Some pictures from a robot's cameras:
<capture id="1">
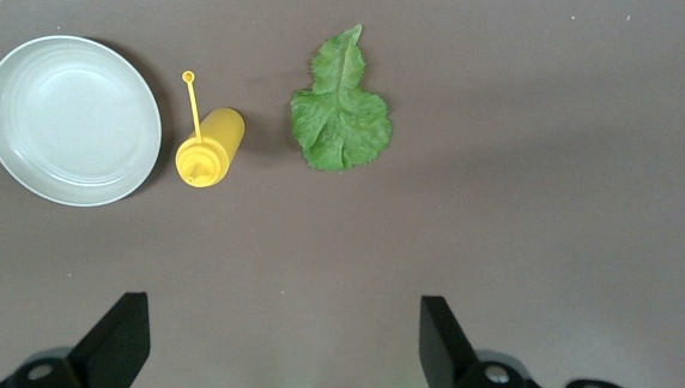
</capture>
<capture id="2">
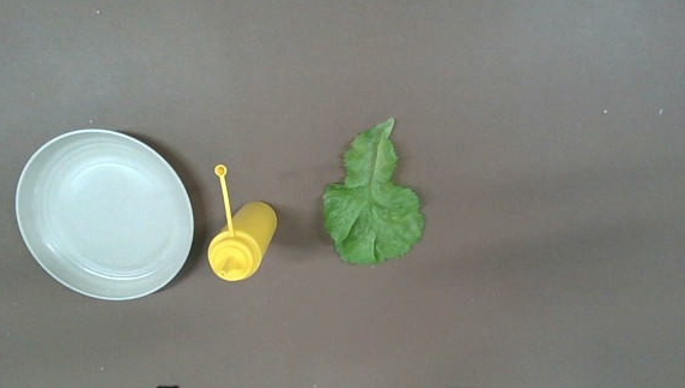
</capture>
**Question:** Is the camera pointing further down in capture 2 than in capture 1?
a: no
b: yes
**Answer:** a: no

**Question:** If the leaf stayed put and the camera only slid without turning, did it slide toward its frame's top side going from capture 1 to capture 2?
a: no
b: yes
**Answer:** b: yes

